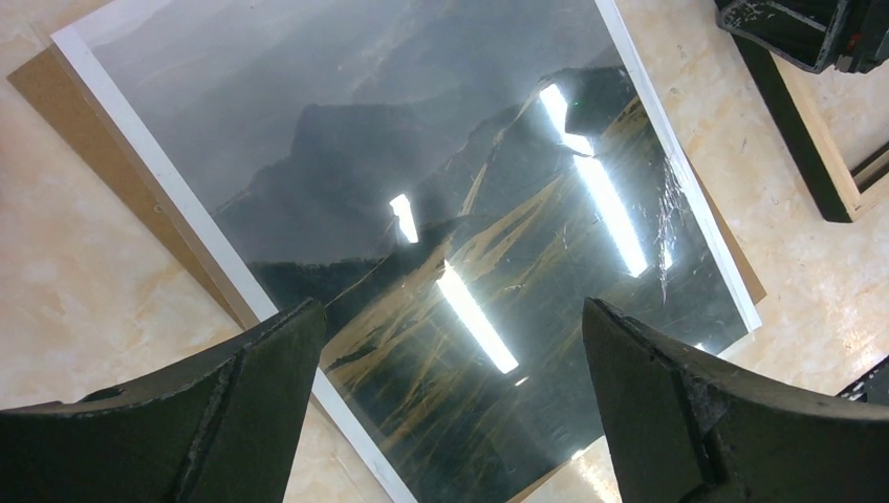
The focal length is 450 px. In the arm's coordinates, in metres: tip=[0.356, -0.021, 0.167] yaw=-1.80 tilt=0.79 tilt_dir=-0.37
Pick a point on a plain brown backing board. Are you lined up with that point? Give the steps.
Plain brown backing board: pixel (44, 83)
Where the gripper would land if lowered vertically: (420, 261)
Offset right in the picture ≈ -0.206 m
Offset up in the picture ≈ 0.102 m
Picture right, in the arm's axes = (cos(yaw), sin(yaw)) = (cos(-1.80), sin(-1.80)) = (-0.227, -0.974)
Picture up, in the arm's axes = (-sin(yaw), cos(yaw)) = (0.974, -0.227)
Move = offset right × picture right + offset up × picture up = -0.206 × (-0.227, -0.974) + 0.102 × (0.974, -0.227) = (0.146, 0.177) m
New position = tip + move = (0.356, -0.021) + (0.146, 0.177) = (0.502, 0.156) m
Length of the move = √(0.146² + 0.177²) = 0.229 m
Lined up (within 0.02 m)? 0.229 ≥ 0.02, so no
